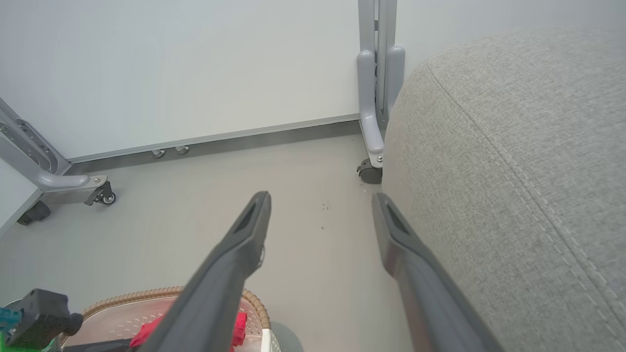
From where the picture was taken, the black caster at x=369, y=172 is about 614 mm away.
From where the picture was taken, the grey metal rail at x=270, y=128 is about 752 mm away.
From where the picture was taken, the grey upright post at x=382, y=70 is about 638 mm away.
From where the picture was taken, the plain white partition panel at x=186, y=59 is about 625 mm away.
From where the picture was taken, the smooth pale grey floor at x=301, y=242 is about 548 mm away.
From where the picture was taken, the spot at pixel x=455, y=249 is about 192 mm away.
The spot at pixel x=365, y=329 sits 403 mm from the camera.
